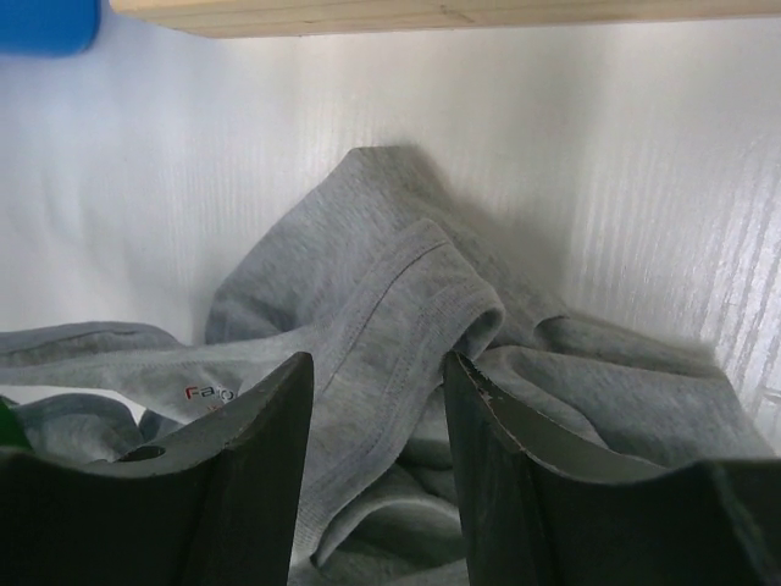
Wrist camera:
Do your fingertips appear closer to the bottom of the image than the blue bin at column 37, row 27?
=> Yes.
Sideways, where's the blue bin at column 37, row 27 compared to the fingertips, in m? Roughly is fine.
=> Lining my fingers up with the blue bin at column 37, row 27 takes a sideways move of 0.16m to the left.
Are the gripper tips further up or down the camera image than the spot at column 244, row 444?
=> The gripper tips are further up in the camera image.
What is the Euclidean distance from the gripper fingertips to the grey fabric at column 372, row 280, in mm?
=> The separation between the fingertips and the grey fabric at column 372, row 280 measures 32mm.
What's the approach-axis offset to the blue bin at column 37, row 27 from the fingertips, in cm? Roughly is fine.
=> Depth-wise, along the approach, the blue bin at column 37, row 27 lies in front of the fingers by 16cm.
